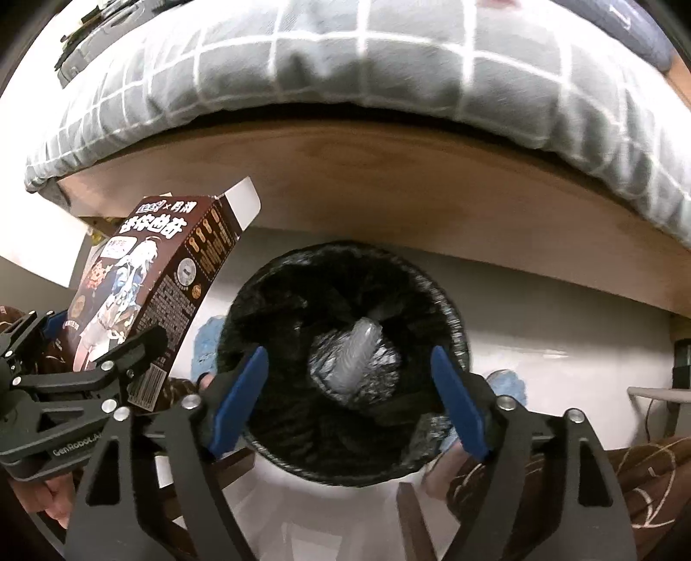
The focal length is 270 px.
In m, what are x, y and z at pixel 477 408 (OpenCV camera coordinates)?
(0.039, 0.039, 0.069)

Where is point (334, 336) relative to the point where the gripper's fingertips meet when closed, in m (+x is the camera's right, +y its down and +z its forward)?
(-0.031, 0.058, 0.319)

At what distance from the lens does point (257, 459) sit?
464 mm

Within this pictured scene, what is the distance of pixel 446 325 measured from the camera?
268 millimetres

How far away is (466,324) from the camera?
49.7 centimetres

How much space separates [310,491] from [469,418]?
1.851 ft

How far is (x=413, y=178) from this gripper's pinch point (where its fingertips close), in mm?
138

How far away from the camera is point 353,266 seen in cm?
32.6

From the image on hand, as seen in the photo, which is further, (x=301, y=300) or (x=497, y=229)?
(x=301, y=300)

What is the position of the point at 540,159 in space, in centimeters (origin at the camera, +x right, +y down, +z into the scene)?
(13.0, -8.4, 13.5)

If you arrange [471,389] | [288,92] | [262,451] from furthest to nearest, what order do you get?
[262,451] > [288,92] > [471,389]

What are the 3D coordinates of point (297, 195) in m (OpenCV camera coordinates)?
(-0.053, -0.083, 0.246)

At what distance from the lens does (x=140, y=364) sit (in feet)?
0.32

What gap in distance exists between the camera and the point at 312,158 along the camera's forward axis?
190 millimetres

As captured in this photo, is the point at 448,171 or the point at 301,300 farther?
the point at 301,300

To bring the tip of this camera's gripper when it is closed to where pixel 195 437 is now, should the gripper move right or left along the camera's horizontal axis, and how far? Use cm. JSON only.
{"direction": "left", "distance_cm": 4.5}

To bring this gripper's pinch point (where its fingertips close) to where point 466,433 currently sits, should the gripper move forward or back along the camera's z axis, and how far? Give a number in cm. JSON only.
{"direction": "back", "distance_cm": 6.0}

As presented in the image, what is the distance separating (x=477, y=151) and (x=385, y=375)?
0.39m

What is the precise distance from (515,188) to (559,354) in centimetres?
51.6

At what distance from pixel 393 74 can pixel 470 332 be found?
0.50m

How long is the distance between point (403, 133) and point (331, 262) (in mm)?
193

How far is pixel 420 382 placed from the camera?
1.076 ft

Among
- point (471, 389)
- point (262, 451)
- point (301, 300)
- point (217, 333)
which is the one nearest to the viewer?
point (471, 389)

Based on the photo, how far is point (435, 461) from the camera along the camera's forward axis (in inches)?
15.77

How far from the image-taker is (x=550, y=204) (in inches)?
6.53

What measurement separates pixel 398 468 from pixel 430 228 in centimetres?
24.9

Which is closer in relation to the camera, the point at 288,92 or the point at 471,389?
the point at 471,389
